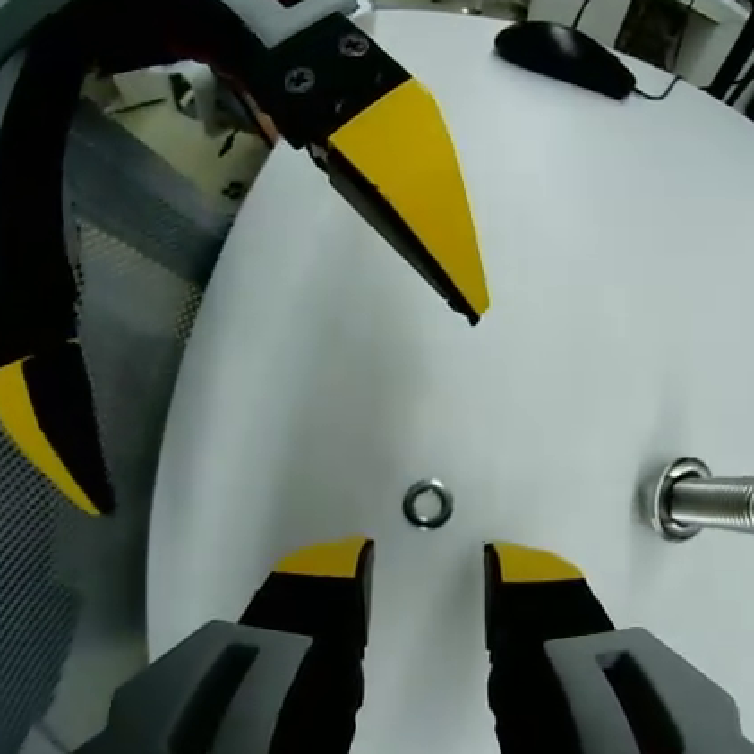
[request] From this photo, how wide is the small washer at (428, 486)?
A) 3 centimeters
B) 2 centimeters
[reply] B
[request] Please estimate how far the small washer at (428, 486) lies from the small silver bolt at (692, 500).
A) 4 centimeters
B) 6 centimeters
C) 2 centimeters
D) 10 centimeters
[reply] D
